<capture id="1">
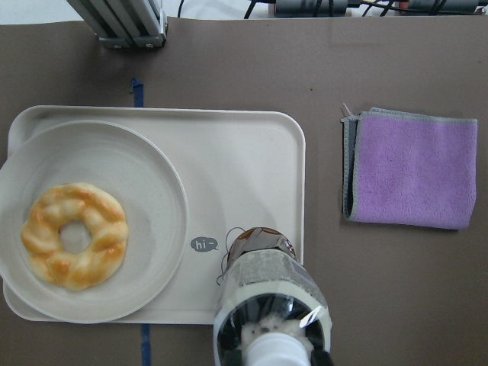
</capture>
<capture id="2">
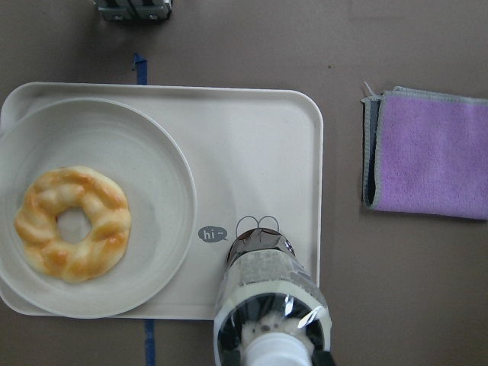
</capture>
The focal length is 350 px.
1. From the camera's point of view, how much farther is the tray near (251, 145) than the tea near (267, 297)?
Close to 6.3 inches.
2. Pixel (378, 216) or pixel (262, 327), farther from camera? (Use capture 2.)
pixel (378, 216)
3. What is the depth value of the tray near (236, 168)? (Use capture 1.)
It's about 14.8 inches away.
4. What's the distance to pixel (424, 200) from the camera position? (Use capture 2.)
Estimated at 13.1 inches.
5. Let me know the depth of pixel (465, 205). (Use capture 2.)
Maybe 13.2 inches.
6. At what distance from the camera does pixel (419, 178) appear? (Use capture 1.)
About 14.5 inches from the camera.
